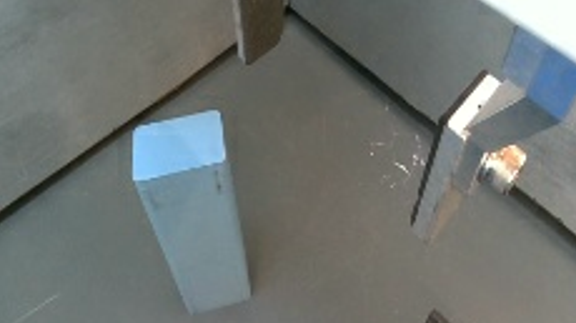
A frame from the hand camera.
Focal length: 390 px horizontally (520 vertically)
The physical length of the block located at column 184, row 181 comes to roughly 4 inches.
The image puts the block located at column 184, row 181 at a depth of 7 inches.
